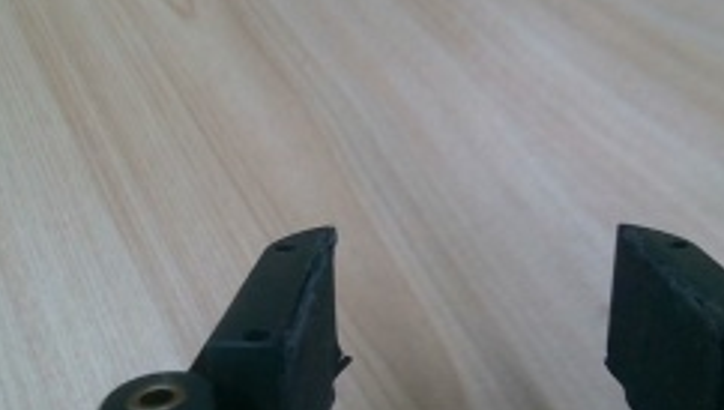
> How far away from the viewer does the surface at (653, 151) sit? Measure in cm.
Roughly 14.1 cm from the viewpoint.
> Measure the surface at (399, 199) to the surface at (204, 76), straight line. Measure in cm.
They're about 6.3 cm apart.
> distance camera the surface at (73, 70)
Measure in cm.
It's about 17.6 cm away.
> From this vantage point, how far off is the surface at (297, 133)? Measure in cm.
Estimated at 15.6 cm.
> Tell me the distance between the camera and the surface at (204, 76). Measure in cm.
Around 17.0 cm.
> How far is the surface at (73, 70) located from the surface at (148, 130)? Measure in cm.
Just about 3.2 cm.
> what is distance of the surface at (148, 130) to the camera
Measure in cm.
16.2 cm, roughly.
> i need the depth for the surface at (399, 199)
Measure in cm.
Depth: 14.2 cm.
